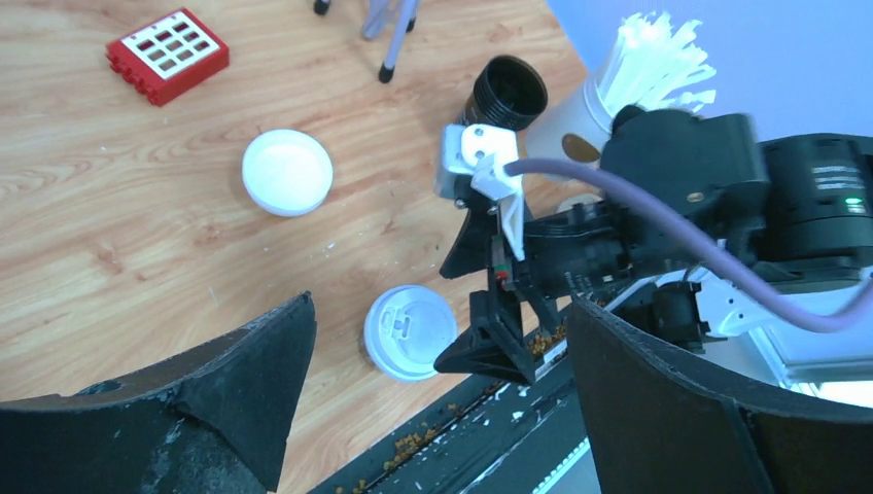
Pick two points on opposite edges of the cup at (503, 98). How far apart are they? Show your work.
Physical size ≈ 8.8 cm
Edges: (474, 84), (537, 115)
Size in the image = √((537 - 474)² + (115 - 84)²) = 70 px
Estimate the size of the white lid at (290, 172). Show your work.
Physical size ≈ 9.2 cm
Edges: (242, 172), (332, 172)
Size in the image = 332 - 242 = 90 px
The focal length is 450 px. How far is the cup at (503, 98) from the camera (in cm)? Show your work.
Distance = focal length · physical size / size in the image = 450 · 8.8 / 70 = 56.6 cm
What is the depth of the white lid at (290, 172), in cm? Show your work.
Distance = focal length · physical size / size in the image = 450 · 9.2 / 90 = 46.0 cm
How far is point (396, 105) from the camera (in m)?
0.608
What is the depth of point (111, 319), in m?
0.402
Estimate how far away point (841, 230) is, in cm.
21.9
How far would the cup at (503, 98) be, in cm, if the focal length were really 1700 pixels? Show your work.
Distance = focal length · physical size / size in the image = 1700 · 8.8 / 70 = 213.7 cm
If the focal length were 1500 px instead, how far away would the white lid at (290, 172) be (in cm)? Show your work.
Distance = focal length · physical size / size in the image = 1500 · 9.2 / 90 = 153.3 cm
